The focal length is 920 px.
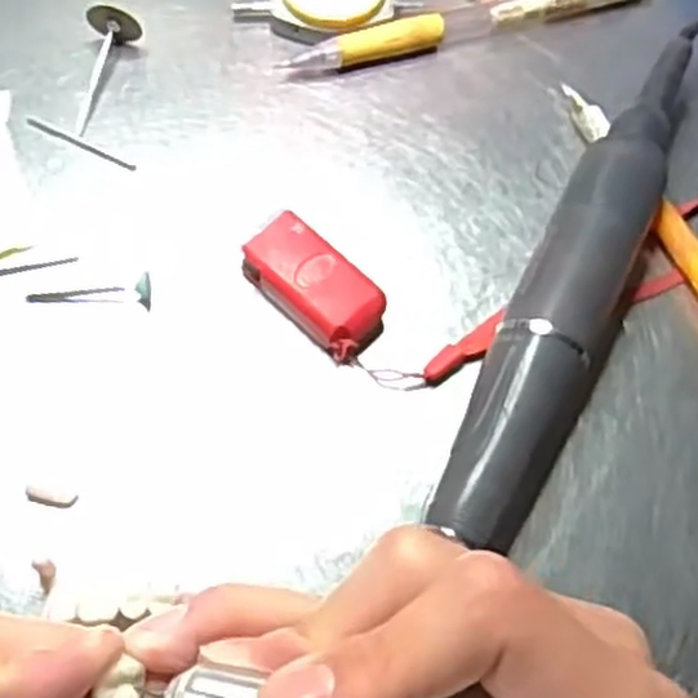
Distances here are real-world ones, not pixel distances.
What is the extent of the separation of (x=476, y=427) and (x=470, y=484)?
0.65 inches

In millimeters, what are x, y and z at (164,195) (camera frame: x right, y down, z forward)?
(-62, -51, 302)

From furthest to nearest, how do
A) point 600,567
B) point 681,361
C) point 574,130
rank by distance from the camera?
point 574,130 > point 681,361 > point 600,567

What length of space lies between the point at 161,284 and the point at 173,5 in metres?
0.121

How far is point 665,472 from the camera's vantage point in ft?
0.911

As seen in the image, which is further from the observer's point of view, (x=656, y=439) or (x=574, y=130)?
(x=574, y=130)

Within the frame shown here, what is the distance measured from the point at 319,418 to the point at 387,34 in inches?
5.58

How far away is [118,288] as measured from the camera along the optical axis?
11.08 inches

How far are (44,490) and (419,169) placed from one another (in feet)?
0.531

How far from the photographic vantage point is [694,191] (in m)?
0.322

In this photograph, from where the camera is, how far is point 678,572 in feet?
0.875

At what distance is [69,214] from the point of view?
0.295m

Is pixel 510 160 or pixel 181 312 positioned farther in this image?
pixel 510 160

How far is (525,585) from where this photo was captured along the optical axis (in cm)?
16.2

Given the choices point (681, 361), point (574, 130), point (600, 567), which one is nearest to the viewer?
point (600, 567)

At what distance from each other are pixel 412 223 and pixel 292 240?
48 mm

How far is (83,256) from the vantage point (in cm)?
28.8

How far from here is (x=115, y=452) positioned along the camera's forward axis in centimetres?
26.4

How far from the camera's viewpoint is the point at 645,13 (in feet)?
1.160

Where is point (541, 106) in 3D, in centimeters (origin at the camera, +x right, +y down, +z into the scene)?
(6.5, -8.4, 33.2)

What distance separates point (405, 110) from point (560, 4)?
2.80 inches

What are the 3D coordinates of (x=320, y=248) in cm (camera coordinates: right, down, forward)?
(-0.9, -3.0, 27.8)
